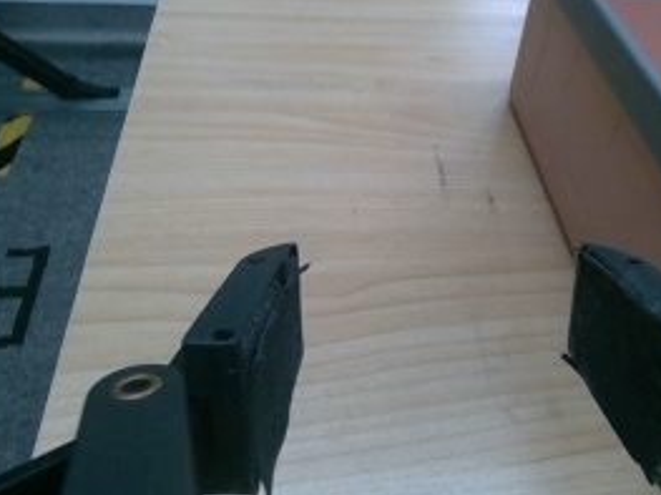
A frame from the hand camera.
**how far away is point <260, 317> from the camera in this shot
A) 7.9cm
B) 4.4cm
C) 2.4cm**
A

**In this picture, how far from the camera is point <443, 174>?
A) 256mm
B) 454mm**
A

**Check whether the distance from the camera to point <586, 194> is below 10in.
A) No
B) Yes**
B

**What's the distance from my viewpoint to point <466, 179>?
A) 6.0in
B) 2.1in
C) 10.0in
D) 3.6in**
C

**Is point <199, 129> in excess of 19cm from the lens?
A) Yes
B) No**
A

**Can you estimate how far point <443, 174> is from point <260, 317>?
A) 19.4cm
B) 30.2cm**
A

